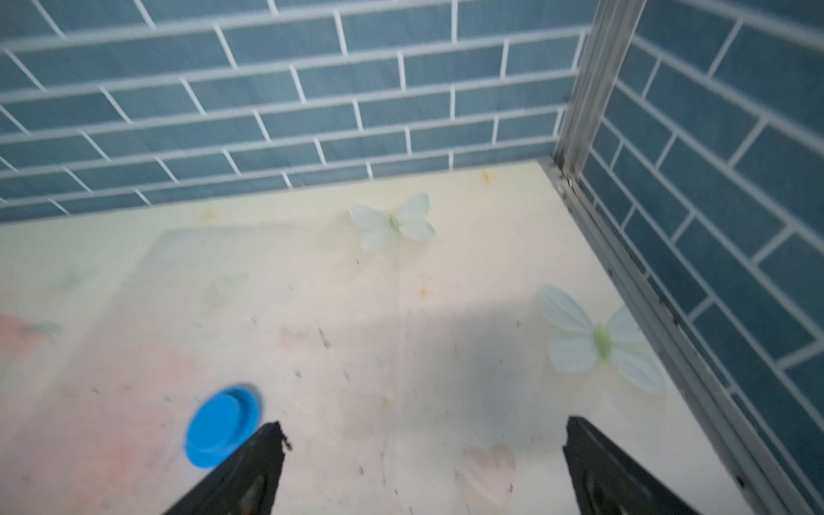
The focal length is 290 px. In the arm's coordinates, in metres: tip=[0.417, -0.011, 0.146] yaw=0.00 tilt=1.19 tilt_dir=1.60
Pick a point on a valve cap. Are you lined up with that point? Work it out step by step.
Valve cap: at (223, 424)
Spot straight below the gripper: (432, 489)
Error right in the image ≈ -0.152 m
Error up in the image ≈ 0.035 m
Image right, in the arm's axes = (cos(yaw), sin(yaw)) = (cos(0.00), sin(0.00)) = (1.000, 0.000)
Image up, in the arm's axes = (-sin(yaw), cos(yaw)) = (0.000, 1.000)
Move = error right × image right + error up × image up = -0.152 × (1.000, 0.000) + 0.035 × (0.000, 1.000) = (-0.152, 0.035) m
Target = tip + move = (0.417, -0.011) + (-0.152, 0.035) = (0.265, 0.024) m
Distance to move = √((-0.152)² + 0.035²) = 0.156 m
Lined up (within 0.02 m)? 0.156 ≥ 0.02, so no
